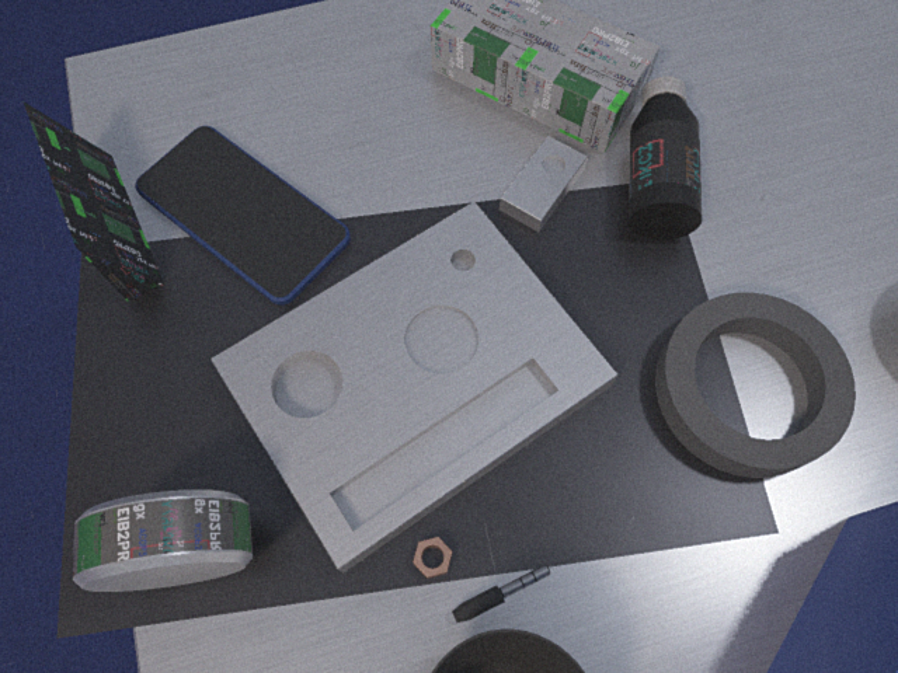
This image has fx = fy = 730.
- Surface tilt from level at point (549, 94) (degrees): 90
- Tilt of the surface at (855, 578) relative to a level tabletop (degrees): 90
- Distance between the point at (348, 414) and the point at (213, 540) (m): 0.106
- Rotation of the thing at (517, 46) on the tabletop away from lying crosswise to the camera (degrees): 32
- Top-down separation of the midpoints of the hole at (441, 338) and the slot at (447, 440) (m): 0.063
